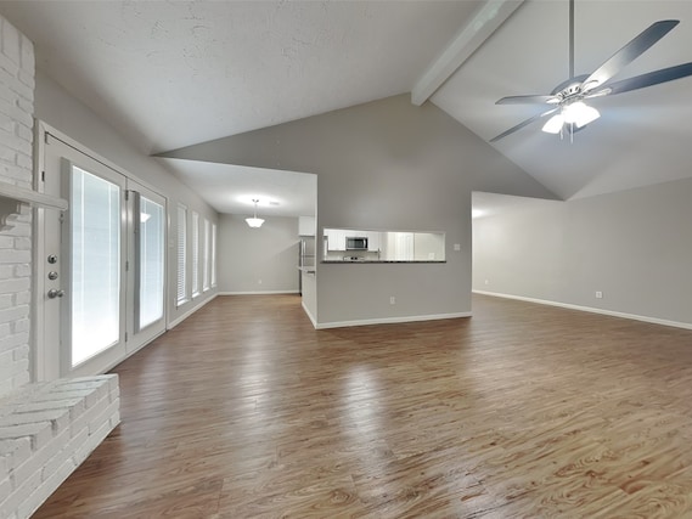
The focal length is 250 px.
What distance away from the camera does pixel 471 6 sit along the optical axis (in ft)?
9.10

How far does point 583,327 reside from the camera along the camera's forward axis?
4366 mm

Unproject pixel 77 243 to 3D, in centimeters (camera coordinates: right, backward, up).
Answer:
(-223, -193, 13)

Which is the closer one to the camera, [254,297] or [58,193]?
[58,193]

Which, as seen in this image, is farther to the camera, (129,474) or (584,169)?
(584,169)

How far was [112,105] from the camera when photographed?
2114 mm

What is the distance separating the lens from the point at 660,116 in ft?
11.8

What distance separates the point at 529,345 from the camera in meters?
3.42

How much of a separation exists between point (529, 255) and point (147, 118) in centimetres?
807

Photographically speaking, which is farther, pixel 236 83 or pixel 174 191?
pixel 174 191

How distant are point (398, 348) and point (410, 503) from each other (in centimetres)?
203

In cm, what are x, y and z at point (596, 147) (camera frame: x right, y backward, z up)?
(406, -447, 184)

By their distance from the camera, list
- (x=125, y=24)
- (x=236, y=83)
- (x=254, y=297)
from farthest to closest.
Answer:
(x=254, y=297) → (x=236, y=83) → (x=125, y=24)

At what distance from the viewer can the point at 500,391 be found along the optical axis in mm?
2211

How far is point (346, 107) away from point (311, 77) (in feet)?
4.25

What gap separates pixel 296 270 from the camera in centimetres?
785

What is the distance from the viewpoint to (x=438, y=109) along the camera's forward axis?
4648mm

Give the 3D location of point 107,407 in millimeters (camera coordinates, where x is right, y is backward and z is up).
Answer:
(-1529, -1501, -945)

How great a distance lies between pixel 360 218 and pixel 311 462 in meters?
3.33

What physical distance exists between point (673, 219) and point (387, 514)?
6559mm

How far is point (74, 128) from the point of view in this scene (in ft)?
6.27

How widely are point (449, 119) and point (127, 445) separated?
19.3 ft

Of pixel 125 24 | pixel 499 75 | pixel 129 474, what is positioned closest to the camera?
pixel 129 474
